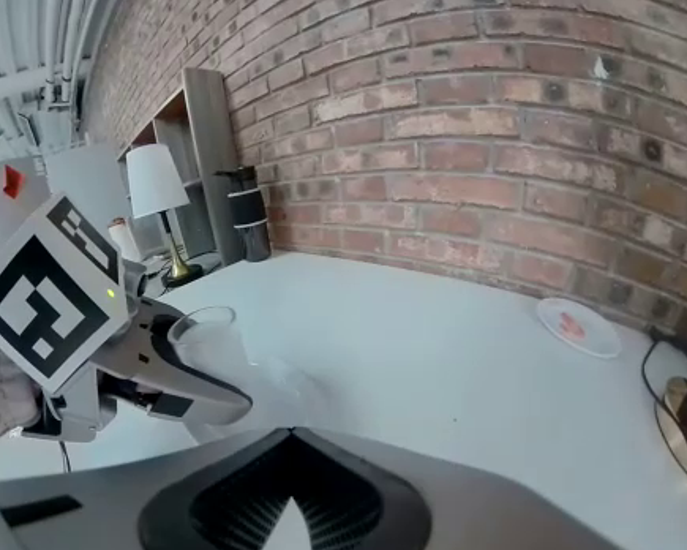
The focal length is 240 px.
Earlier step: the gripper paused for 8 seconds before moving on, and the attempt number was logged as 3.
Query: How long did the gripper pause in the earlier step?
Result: The gripper paused for 8 seconds.
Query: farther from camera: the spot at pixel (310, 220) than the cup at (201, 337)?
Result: Yes
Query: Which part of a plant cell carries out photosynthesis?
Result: The chloroplast
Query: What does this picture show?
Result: It shows robot grippers working over a white table beside a brick wall, with a lamp, a plate and clear items around.
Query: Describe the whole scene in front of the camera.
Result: A white table stands against a red brick wall, with a small white plate holding something pinkish on the right and clear, see-through items near the gripper on the left. Behind them are a lamp with a white shade, a dark bottle-like object and a wooden shelf unit. A second gripper with a black and white square marker reaches in from the left.
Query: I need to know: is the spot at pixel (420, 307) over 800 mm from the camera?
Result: No
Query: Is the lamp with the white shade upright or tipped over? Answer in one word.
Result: Upright
